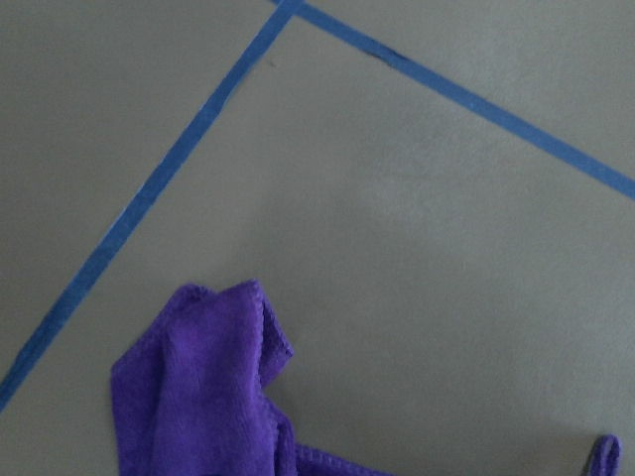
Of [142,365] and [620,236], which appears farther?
[620,236]

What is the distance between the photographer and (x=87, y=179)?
0.221m

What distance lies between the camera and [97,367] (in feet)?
0.664

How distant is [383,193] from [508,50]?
0.363 ft

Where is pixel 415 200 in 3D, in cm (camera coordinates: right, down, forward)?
(4.8, -1.8, 22.8)

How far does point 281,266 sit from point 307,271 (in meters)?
0.012

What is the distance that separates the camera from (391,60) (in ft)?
0.803

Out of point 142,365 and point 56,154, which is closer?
point 142,365

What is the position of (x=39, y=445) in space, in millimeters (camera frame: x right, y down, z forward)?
(-119, 89, 194)

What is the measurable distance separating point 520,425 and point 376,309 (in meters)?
0.083

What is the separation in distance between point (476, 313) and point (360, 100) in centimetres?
12.2

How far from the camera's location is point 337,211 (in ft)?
0.737

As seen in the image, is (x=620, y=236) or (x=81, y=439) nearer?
(x=81, y=439)

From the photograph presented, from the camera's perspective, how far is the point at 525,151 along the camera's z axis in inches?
9.37

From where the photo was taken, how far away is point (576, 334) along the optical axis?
8.59 inches

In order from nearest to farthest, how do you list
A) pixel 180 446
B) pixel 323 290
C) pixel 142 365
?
pixel 180 446 < pixel 142 365 < pixel 323 290

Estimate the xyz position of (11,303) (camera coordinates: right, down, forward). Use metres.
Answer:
(-0.139, 0.031, 0.207)

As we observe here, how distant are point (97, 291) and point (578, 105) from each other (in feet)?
0.858

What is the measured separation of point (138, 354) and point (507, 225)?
0.183 m

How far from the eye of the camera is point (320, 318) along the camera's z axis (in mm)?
213

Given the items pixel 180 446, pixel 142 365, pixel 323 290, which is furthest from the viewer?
pixel 323 290

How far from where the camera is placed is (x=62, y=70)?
234 millimetres

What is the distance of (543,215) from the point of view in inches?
9.08
